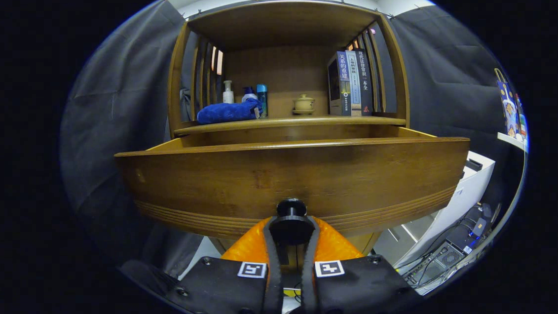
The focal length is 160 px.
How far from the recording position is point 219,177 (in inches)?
6.56

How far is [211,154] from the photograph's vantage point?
159 mm

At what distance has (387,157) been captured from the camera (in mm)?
149

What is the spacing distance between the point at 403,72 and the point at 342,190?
35.1 centimetres

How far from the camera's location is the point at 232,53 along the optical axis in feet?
1.927

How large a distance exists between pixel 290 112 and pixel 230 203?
0.574 meters

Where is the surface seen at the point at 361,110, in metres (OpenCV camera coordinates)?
(0.259, -0.169, 0.444)

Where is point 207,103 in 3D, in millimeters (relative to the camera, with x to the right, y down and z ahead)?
(-256, -215, 507)

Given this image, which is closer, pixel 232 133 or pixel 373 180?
pixel 373 180

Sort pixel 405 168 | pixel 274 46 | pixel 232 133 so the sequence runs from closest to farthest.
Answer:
1. pixel 405 168
2. pixel 232 133
3. pixel 274 46

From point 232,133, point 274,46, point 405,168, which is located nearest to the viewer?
point 405,168

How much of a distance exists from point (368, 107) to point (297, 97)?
313 mm

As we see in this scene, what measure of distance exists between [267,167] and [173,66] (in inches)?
15.33

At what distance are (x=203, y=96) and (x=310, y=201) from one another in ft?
1.638

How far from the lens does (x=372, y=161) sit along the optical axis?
0.496ft

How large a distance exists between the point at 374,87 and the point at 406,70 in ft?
3.349

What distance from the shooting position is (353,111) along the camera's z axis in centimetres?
44.8

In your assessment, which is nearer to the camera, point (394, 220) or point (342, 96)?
point (394, 220)

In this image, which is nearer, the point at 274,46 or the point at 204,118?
the point at 204,118

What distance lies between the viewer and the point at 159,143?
31.08 inches

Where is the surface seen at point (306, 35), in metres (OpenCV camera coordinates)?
(0.093, -0.562, 0.461)

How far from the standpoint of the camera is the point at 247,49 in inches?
22.89

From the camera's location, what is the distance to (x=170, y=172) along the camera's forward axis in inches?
6.71
